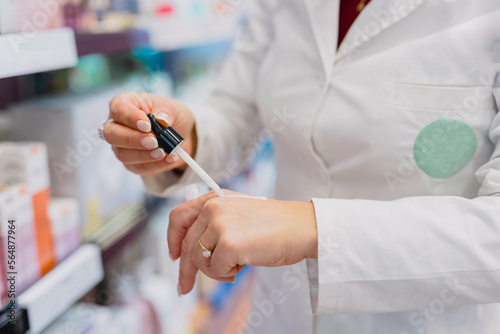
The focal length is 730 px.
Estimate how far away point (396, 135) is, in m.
0.642
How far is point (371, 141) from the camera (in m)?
0.651
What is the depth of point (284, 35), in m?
0.751
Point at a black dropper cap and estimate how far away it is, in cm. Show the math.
Pixel: (165, 135)
Edge pixels: (148, 114), (175, 147)
Size in pixels = √((175 − 148)² + (147 − 114)²) = 43 px
Physical size ≈ 3.5 cm
Depth = focal length × physical size / size in pixels = 730 × 3.5 / 43 = 59.4 cm
